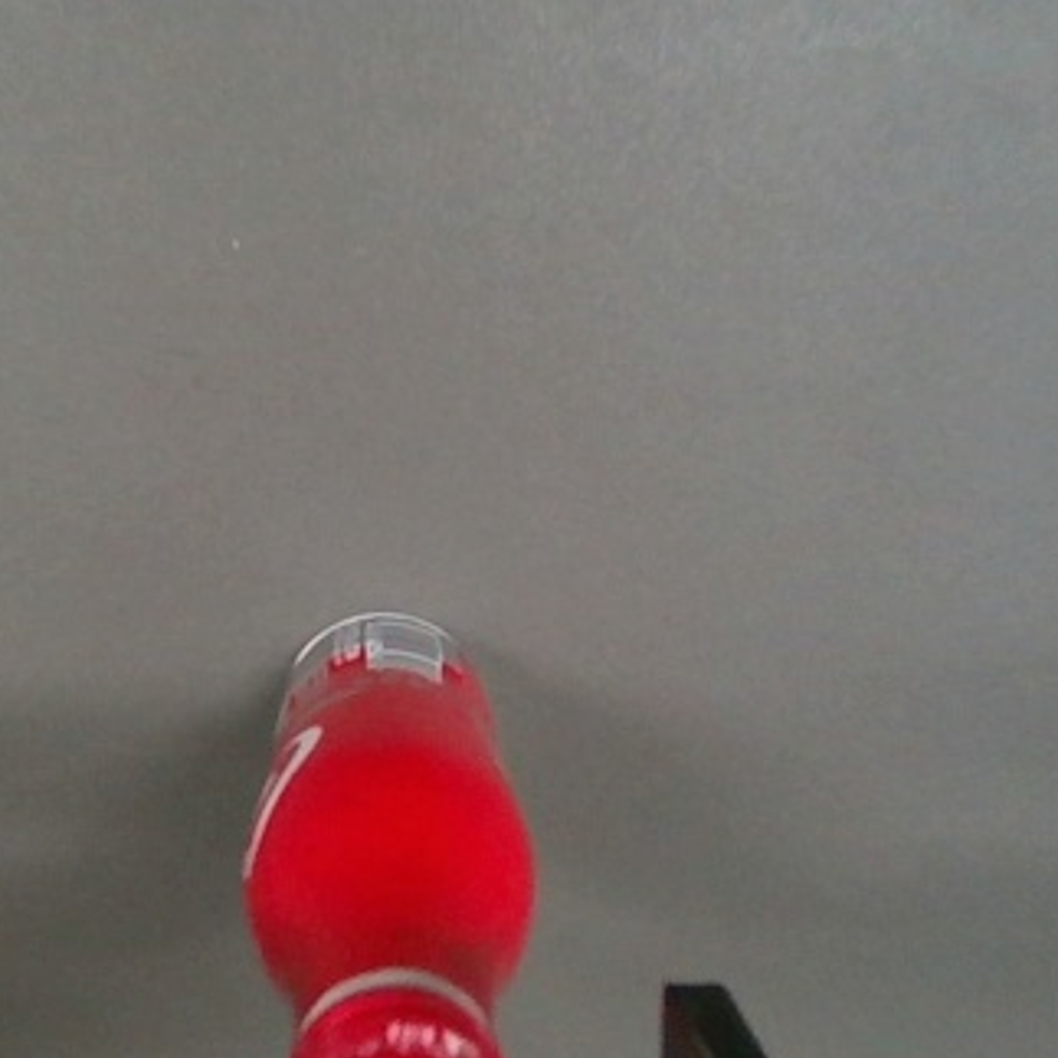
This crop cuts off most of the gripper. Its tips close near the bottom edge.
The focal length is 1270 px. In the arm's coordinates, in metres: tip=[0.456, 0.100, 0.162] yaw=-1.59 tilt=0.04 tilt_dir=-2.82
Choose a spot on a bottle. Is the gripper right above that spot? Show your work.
Bottle: at (391, 853)
Where the gripper would land: (293, 872)
Offset right in the picture ~ 0.015 m
Offset up in the picture ~ 0.003 m
Picture right, in the arm's axes = (cos(yaw), sin(yaw)) = (cos(-1.59), sin(-1.59)) = (-0.019, -1.000)
Picture up, in the arm's axes = (-sin(yaw), cos(yaw)) = (1.000, -0.019)
Move = offset right * picture right + offset up * picture up = 0.015 * (-0.019, -1.000) + 0.003 * (1.000, -0.019) = (0.003, -0.015) m
Goal = tip + move = (0.456, 0.100) + (0.003, -0.015) = (0.459, 0.085) m
Distance to move = sqrt(0.003**2 + (-0.015)**2) = 0.015 m
Lined up (within 0.02 m)? 0.015 < 0.02, so yes
